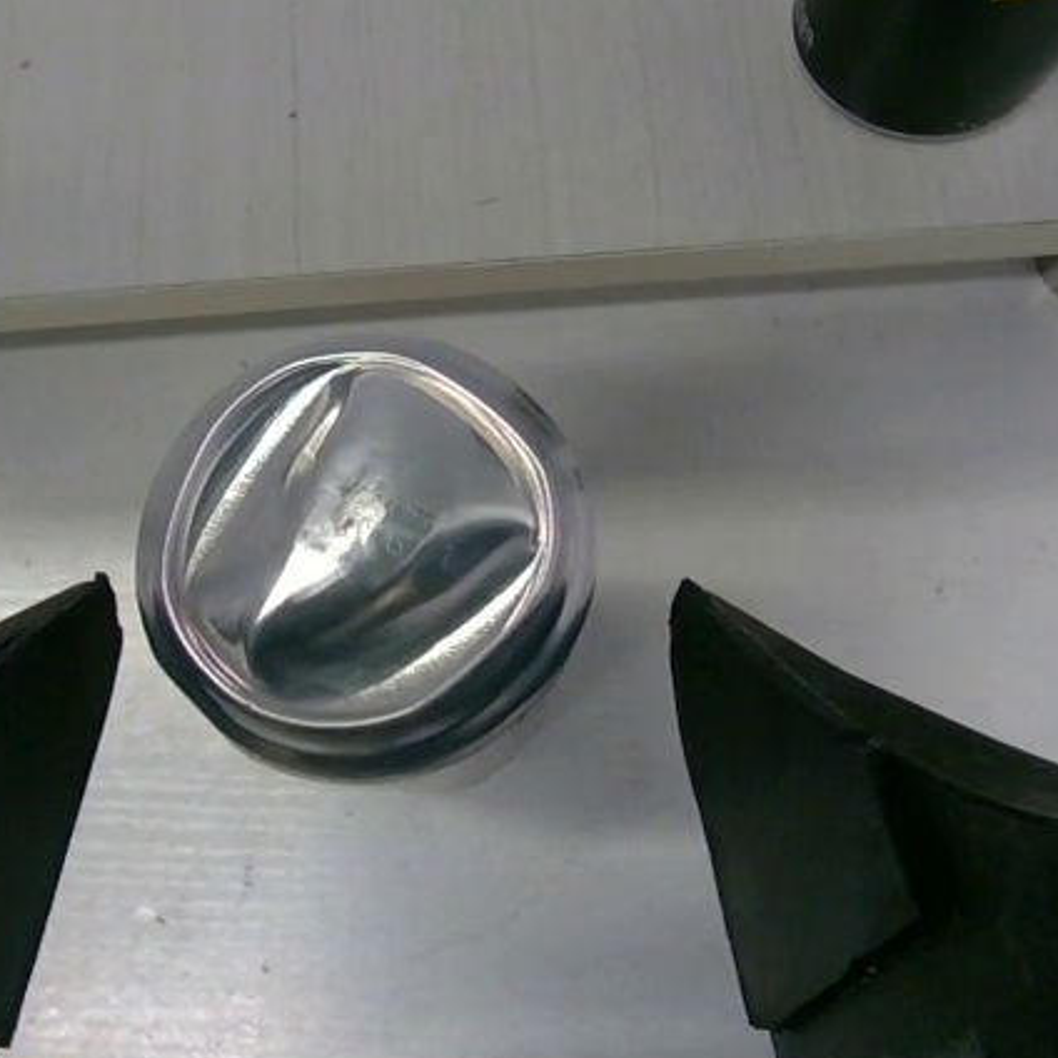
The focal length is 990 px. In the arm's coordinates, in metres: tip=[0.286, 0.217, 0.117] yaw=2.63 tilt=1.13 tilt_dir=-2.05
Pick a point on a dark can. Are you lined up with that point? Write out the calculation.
Dark can: at (939, 8)
Going straight down, the gripper lands at: (390, 613)
Offset right in the image ≈ 0.099 m
Offset up in the image ≈ 0.111 m
Image right, in the arm's axes = (cos(yaw), sin(yaw)) = (cos(2.63), sin(2.63)) = (-0.872, 0.490)
Image up, in the arm's axes = (-sin(yaw), cos(yaw)) = (-0.490, -0.872)
Move = offset right · image right + offset up · image up = 0.099 · (-0.872, 0.490) + 0.111 · (-0.490, -0.872) = (-0.141, -0.048) m
Goal = tip + move = (0.286, 0.217) + (-0.141, -0.048) = (0.145, 0.169) m
Distance to move = √((-0.141)² + (-0.048)²) = 0.149 m
Lined up (within 0.02 m)? 0.149 ≥ 0.02, so no
